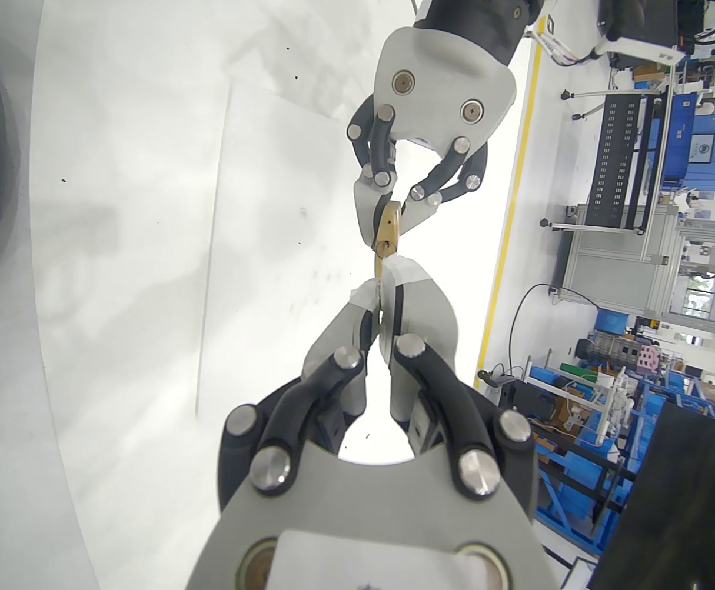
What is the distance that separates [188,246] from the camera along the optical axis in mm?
225

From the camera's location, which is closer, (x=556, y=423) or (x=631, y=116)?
(x=631, y=116)

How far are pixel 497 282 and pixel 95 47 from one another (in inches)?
93.31

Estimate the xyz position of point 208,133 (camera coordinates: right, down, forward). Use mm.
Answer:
(-118, -127, 212)

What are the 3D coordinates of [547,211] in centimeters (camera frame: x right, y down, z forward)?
(180.5, -78.3, 251.0)

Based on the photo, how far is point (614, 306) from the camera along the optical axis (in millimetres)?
2515

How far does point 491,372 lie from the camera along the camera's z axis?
2.378 m

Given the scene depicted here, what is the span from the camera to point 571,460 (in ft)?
7.459

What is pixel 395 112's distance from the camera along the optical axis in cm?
14.2

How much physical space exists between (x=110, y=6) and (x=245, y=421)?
275mm

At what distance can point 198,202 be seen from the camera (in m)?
0.221

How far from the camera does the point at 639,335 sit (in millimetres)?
4652

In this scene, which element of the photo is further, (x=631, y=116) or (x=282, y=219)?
(x=631, y=116)

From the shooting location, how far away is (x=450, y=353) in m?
0.092

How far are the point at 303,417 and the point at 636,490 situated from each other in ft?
8.022

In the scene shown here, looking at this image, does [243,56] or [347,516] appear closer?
[347,516]

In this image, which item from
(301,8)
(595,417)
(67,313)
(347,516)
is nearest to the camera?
(347,516)

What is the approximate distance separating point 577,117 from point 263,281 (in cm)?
352.8

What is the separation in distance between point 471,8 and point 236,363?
30.4 cm

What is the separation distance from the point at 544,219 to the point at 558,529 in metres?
2.644

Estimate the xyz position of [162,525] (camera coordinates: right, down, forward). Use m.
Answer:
(-0.191, 0.226, 0.266)

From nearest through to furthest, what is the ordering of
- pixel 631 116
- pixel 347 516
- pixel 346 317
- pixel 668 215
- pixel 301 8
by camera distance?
pixel 347 516 < pixel 346 317 < pixel 301 8 < pixel 631 116 < pixel 668 215

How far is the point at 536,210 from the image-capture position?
2.339 meters
